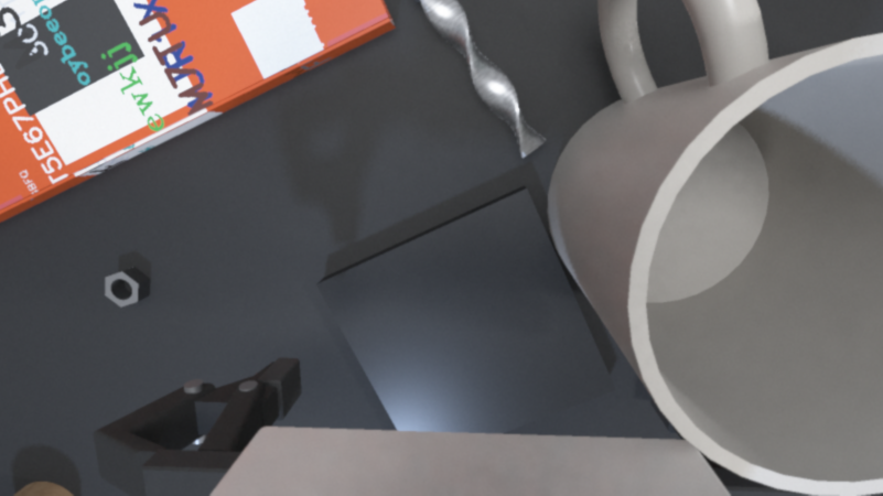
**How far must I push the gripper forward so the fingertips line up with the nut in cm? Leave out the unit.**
3.6

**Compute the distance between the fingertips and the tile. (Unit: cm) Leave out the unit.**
3.1

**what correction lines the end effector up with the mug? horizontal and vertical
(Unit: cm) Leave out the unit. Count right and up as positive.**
[+10.2, +3.9]

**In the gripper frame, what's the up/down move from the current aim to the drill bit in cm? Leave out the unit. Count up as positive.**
+10.6

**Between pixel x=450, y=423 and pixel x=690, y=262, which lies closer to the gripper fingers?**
pixel x=450, y=423

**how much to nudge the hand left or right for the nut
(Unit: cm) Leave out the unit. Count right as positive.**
-14.0

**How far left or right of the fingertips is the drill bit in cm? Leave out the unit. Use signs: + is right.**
-0.5

